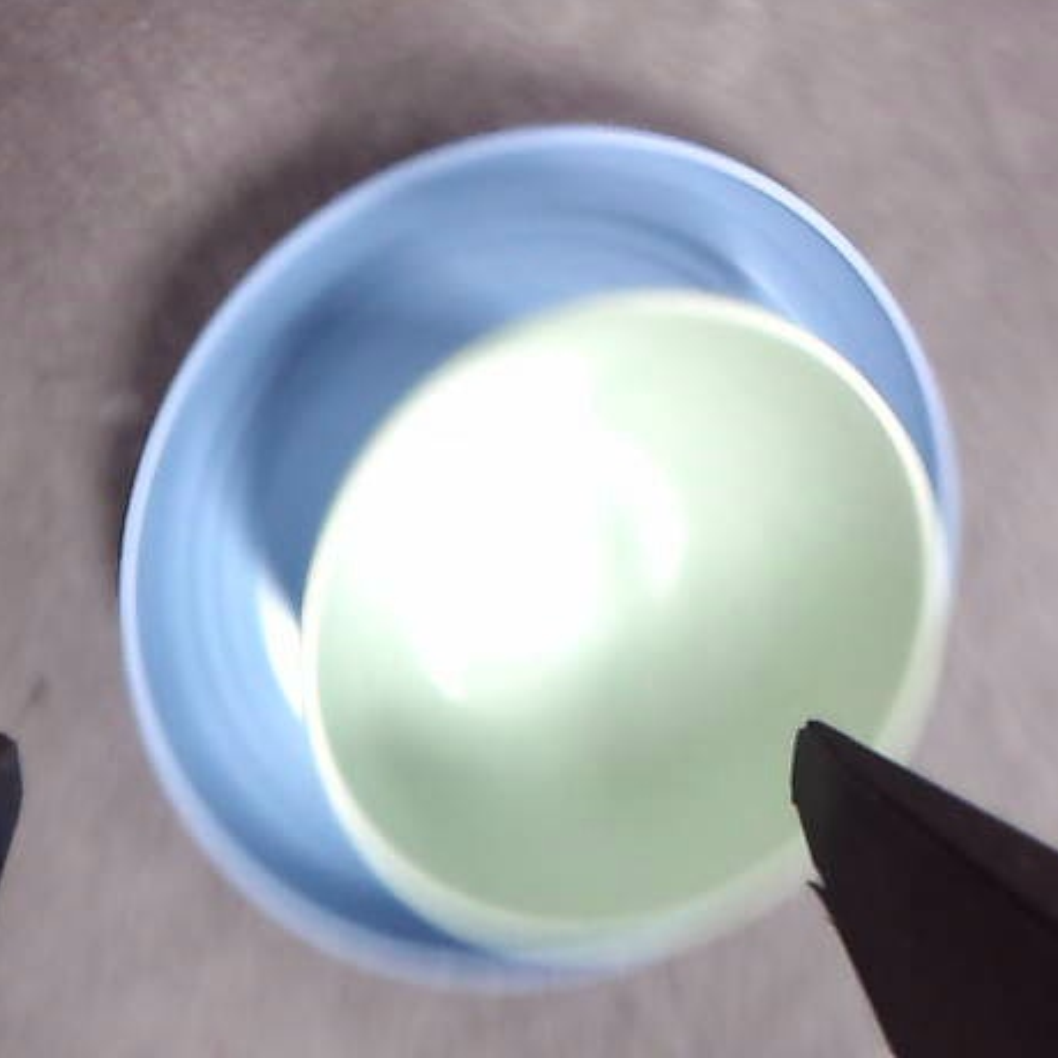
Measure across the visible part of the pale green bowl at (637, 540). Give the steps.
Actual size ≈ 13.6 cm
Edge pixels: (401, 893), (831, 349)
Apparent size = sqrt((831 - 401)^2 + (893 - 349)^2) = 693 px
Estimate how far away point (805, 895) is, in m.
0.30
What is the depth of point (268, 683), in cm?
24.4
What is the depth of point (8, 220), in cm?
21.9
